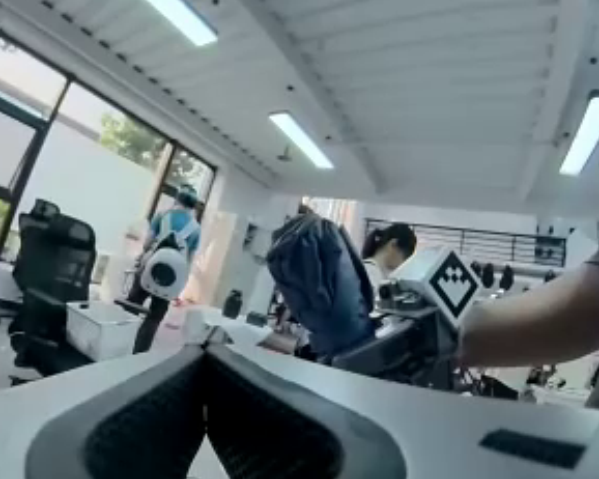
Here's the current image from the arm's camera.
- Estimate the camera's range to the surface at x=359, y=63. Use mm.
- The surface at x=359, y=63 sits about 2474mm away.
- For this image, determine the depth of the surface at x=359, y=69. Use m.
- About 2.559m.
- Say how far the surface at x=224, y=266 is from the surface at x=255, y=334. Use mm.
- Roughly 2200mm.
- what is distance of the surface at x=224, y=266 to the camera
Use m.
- Roughly 4.414m from the viewpoint.
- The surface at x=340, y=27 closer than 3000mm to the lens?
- yep
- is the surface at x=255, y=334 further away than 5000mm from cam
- nope
